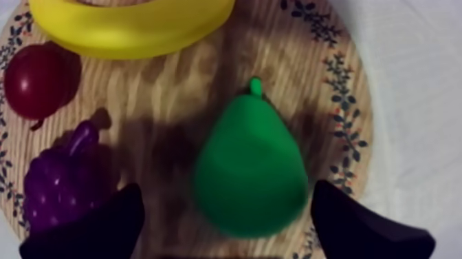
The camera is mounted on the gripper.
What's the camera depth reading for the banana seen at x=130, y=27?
~12.8 cm.

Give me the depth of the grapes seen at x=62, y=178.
~12.3 cm.

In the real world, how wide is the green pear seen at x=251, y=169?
~6.1 cm.

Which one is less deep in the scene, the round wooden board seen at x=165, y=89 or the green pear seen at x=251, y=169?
The green pear.

